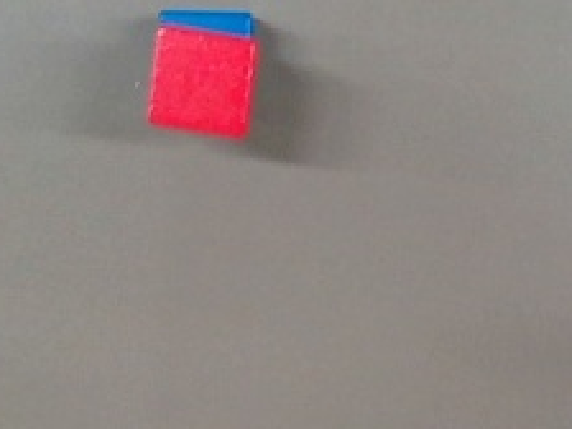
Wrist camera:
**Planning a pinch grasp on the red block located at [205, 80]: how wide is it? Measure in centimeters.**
5 cm

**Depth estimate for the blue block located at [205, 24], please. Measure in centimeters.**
52 cm

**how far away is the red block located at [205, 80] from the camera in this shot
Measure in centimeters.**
51 cm

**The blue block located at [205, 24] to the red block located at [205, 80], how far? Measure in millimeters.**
36 mm

